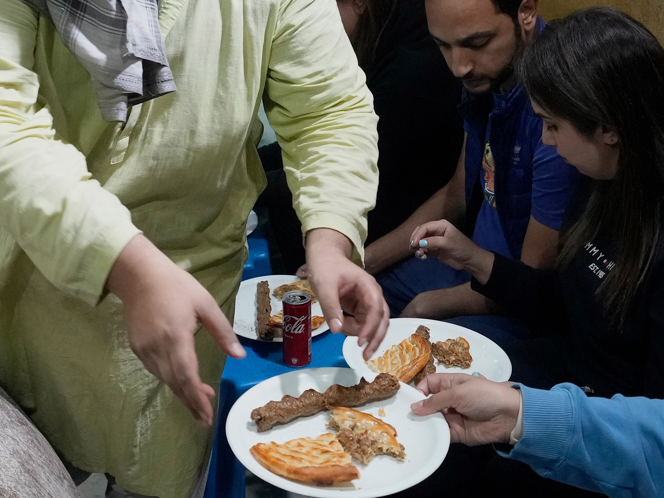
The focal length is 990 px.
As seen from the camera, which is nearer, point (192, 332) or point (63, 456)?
point (192, 332)

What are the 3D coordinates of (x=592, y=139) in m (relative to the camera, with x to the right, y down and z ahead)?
(0.58, -0.24, 2.15)

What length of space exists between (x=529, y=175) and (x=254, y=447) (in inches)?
46.5

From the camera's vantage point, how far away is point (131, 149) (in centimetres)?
187

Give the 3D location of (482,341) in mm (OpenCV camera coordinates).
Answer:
(366, 223, 2388)

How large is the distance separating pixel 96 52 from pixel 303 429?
827 mm

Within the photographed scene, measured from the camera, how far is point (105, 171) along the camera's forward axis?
189cm

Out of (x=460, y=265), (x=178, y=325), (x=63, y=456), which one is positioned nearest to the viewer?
(x=178, y=325)

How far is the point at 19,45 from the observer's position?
1.69 m

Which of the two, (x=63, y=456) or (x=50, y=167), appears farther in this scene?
(x=63, y=456)

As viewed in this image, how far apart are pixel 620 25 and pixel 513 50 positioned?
0.64 meters

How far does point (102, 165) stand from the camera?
1887mm

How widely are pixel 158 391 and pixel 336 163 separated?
22.6 inches

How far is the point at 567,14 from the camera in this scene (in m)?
3.23

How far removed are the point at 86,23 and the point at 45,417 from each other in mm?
866

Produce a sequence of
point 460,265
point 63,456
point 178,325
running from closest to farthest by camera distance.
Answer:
point 178,325
point 63,456
point 460,265

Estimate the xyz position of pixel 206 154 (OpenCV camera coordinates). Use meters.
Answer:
(-0.22, -0.18, 1.93)

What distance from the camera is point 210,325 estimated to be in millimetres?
1522

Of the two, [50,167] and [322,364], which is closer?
[50,167]

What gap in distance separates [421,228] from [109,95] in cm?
114

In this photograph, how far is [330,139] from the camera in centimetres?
202

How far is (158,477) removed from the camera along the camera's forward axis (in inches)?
85.8

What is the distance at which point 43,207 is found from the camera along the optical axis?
1.54m
